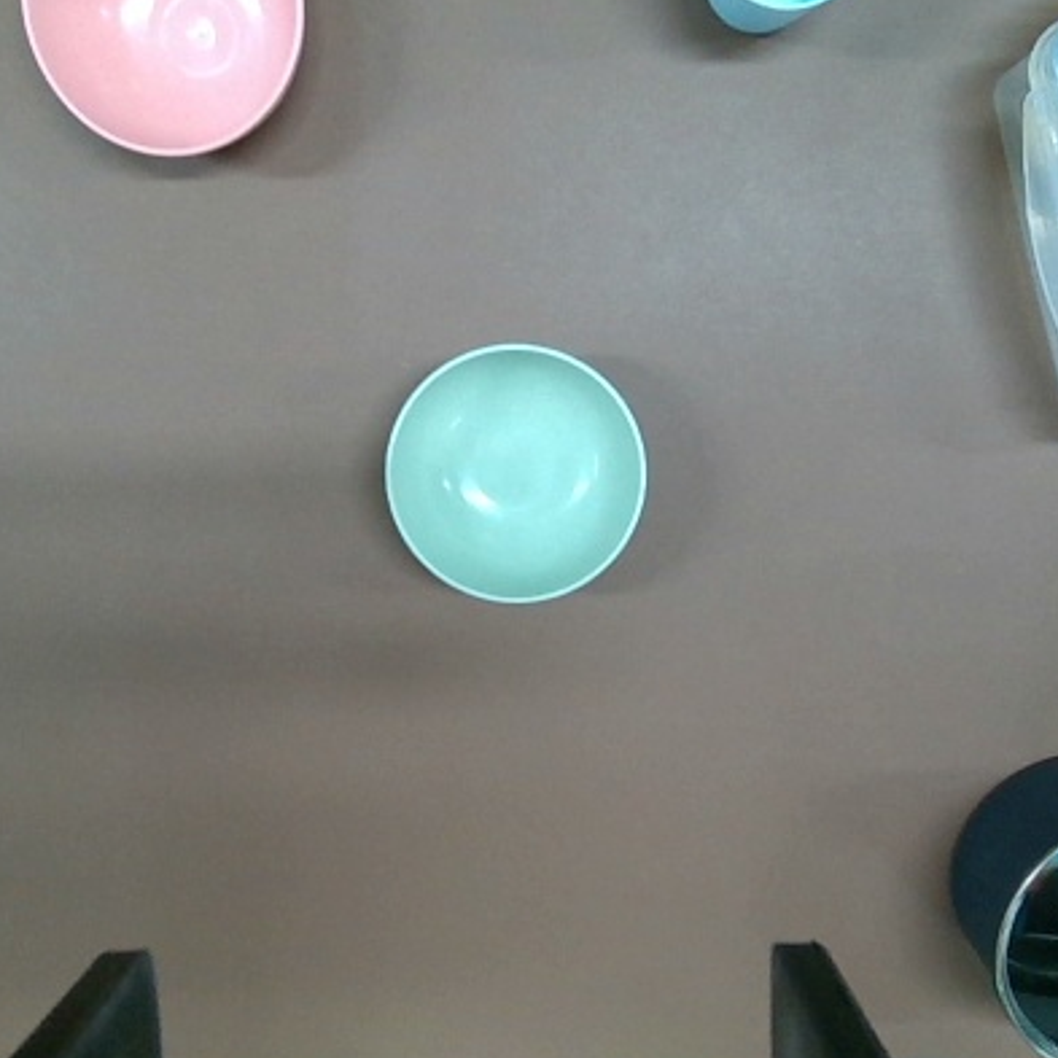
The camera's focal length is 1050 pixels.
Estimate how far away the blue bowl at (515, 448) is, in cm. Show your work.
Physical size ≈ 14.1 cm
Opposite edges: (386, 473), (647, 473)
Size in pixels = 647 - 386 = 261 px
Depth = focal length × physical size / size in pixels = 1050 × 14.1 / 261 = 56.7 cm
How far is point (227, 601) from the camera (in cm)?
61.1
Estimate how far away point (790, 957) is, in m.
0.14
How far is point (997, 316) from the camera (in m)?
0.56
